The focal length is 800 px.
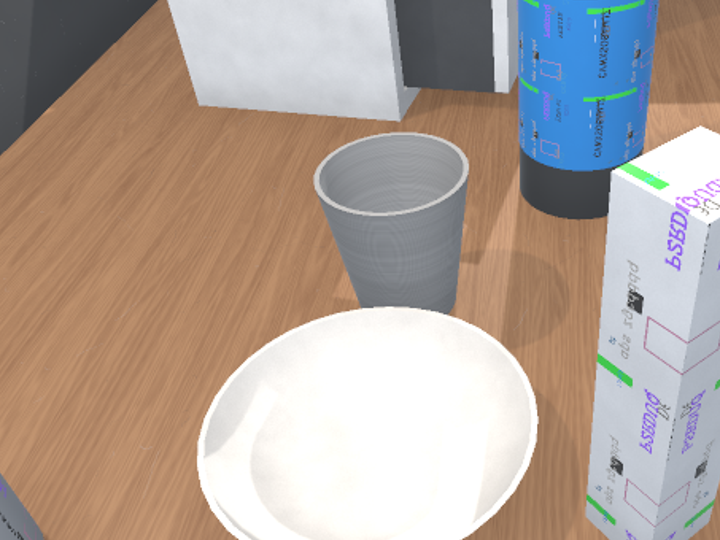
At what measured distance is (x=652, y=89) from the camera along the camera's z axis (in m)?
0.680

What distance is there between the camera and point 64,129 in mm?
754

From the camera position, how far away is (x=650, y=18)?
0.472 meters

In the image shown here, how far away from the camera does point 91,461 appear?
1.443 ft

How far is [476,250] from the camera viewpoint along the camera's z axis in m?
0.536

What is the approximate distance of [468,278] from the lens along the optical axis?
514mm

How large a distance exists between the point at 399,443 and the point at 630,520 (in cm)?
12.7

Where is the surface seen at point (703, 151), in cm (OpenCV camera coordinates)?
(11.0, -3.8, 24.7)

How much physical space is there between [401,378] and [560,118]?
0.201m

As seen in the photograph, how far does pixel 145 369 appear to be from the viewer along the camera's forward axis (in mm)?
490

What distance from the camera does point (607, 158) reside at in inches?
20.32

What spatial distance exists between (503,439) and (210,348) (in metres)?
0.197

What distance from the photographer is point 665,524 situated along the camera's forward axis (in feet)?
1.046

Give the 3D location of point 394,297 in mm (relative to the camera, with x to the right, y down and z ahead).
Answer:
(21, 16, 462)

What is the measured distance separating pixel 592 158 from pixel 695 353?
11.13 inches

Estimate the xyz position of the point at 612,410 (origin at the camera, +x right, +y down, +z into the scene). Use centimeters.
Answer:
(10.0, 5.6, 30.4)
